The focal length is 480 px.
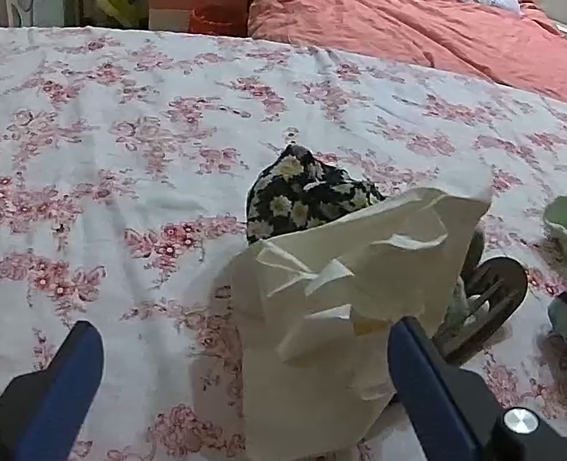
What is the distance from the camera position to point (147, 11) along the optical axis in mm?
1904

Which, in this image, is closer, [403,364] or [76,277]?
[403,364]

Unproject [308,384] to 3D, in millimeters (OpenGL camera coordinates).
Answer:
(9, -51, -152)

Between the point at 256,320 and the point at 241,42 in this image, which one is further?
the point at 241,42

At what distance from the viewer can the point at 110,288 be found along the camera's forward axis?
19.8 centimetres

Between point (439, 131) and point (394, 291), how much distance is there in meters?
0.243

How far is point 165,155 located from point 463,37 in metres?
1.507

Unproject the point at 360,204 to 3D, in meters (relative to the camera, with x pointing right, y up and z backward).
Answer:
(0.031, 0.010, -0.190)

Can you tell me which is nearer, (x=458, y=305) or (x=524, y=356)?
(x=458, y=305)

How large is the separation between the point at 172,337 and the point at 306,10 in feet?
4.395

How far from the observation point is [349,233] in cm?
16.0

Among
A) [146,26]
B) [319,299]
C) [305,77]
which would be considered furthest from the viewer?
[146,26]

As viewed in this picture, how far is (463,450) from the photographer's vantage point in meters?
0.074

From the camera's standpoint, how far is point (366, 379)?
0.145 meters

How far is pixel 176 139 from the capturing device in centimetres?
28.8

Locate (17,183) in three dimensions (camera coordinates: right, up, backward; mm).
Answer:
(-149, 25, -236)

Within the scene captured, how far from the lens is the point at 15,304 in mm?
181

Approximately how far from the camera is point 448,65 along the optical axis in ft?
3.982

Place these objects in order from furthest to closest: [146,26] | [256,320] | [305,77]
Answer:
[146,26] → [305,77] → [256,320]

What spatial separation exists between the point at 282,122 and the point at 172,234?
131mm

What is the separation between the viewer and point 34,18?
153.4 cm

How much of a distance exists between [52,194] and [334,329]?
0.576 feet

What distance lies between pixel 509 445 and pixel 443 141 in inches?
11.91
